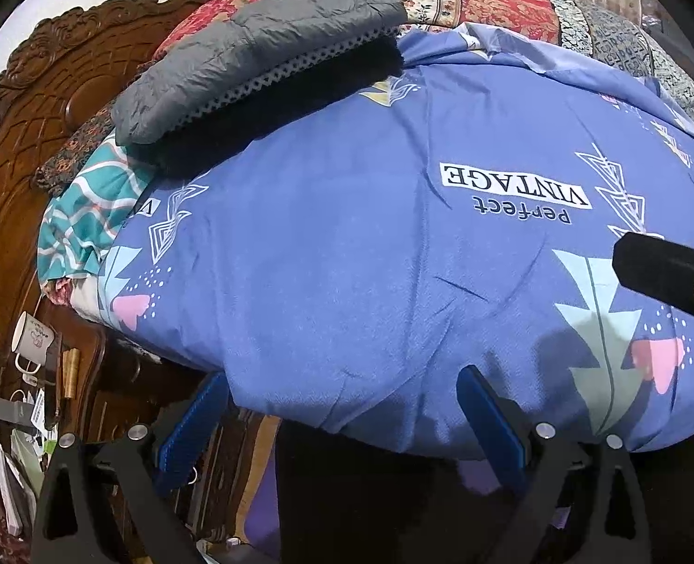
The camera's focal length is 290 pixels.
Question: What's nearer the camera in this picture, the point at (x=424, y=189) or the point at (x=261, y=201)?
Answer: the point at (x=424, y=189)

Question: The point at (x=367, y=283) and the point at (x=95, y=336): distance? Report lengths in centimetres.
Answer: approximately 40.8 cm

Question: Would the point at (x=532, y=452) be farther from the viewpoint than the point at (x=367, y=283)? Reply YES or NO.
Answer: NO

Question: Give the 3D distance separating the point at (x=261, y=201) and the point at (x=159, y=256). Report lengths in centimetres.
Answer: approximately 15.4 cm

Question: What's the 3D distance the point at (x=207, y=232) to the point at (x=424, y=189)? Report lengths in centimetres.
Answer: approximately 23.6 cm

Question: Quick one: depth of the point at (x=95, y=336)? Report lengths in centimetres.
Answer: approximately 29.9 cm

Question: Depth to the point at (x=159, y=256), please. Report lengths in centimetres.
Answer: approximately 30.7 cm

